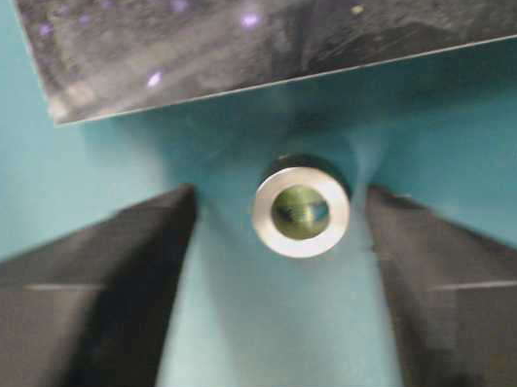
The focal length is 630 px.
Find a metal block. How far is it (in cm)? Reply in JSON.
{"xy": [268, 17], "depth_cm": 12.5}
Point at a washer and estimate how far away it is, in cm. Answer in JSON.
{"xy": [300, 212], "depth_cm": 16.7}
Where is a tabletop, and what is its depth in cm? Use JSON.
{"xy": [268, 337], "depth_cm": 18.4}
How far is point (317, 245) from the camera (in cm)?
15.9
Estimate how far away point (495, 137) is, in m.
0.156
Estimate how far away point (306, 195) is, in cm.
16.5
